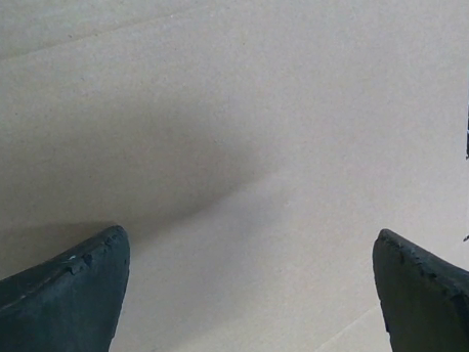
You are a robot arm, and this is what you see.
What's the approach-axis offset to the cardboard at column 202, row 95 from the fingertips? Roughly is fine. Spell it out. Answer: four centimetres
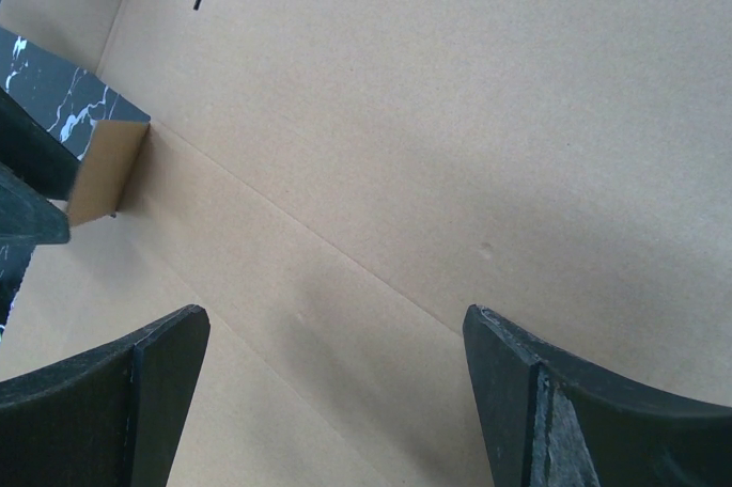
What's the approach-axis offset to the cardboard at column 417, row 159 from the fingertips? Roughly is fine. Spell it out. Answer: five centimetres
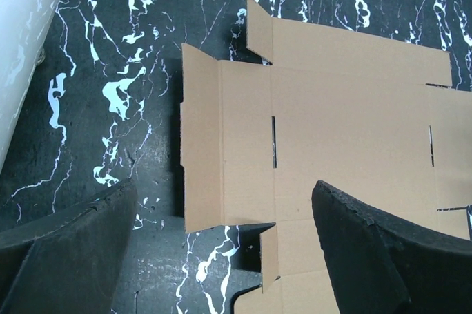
What's the approach-axis offset to the cardboard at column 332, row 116 from the fingertips? Roughly is fine. Spell it out. Answer: nineteen centimetres
